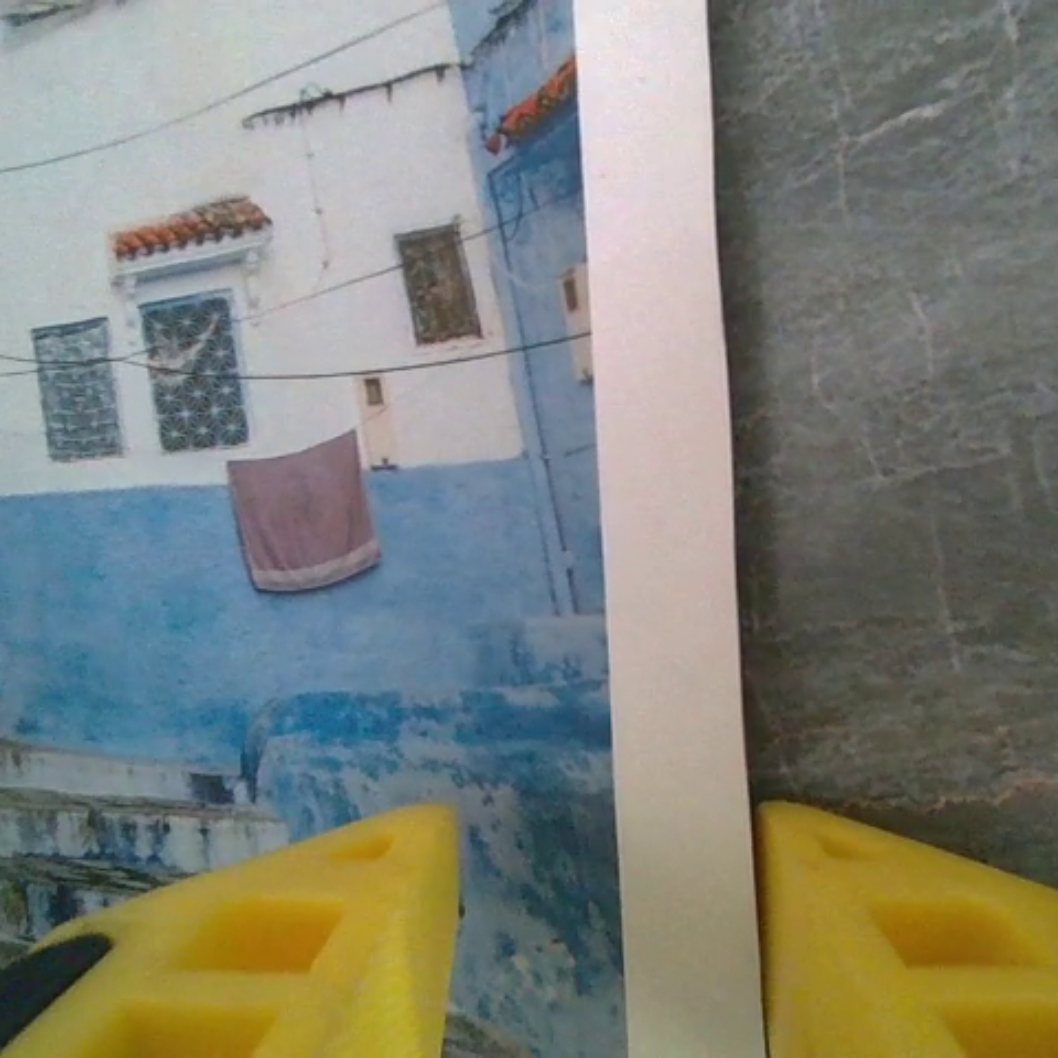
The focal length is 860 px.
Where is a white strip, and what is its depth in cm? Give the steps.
Pixel: (644, 65)
Opposite edges: (605, 532), (733, 525)
Span in pixels = √((733 − 605)² + (532 − 525)²) = 128 px
Actual span ≈ 1.4 cm
Depth = focal length × actual span / span in pixels = 860 × 1.4 / 128 = 9.4 cm
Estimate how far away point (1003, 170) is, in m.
0.081
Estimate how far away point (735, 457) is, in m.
0.092
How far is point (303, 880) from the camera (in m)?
0.073
